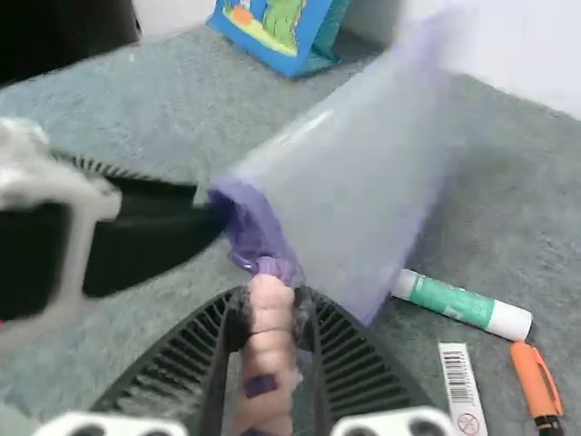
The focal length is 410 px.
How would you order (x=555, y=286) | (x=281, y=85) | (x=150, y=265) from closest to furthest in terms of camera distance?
1. (x=150, y=265)
2. (x=555, y=286)
3. (x=281, y=85)

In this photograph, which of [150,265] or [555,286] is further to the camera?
[555,286]

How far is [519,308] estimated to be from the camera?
9.80 inches

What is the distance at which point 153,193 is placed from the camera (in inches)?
6.33

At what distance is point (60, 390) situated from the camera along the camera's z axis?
0.240 metres

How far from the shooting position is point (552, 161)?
1.213ft

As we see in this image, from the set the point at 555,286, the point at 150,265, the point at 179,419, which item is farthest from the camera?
the point at 555,286

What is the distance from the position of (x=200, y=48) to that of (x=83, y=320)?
40.8 cm

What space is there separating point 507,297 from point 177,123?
344mm

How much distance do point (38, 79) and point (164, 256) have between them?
514 mm

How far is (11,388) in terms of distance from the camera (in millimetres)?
241

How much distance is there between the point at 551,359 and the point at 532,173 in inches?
6.92

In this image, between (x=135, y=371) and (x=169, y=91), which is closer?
(x=135, y=371)

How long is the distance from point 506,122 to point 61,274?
42.3 centimetres

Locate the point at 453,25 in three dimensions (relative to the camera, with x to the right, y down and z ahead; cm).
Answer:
(17.3, -21.7, 46.3)

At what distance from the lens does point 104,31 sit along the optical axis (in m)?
1.201

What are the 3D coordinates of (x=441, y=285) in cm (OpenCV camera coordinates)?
(9.0, 4.3, 26.1)

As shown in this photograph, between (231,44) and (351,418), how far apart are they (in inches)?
22.28

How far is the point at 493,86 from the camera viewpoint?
46.0 cm

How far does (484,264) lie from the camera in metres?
0.293

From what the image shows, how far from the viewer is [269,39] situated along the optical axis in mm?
500

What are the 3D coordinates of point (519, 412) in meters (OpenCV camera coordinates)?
(0.120, 0.106, 0.224)

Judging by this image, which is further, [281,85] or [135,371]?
[281,85]
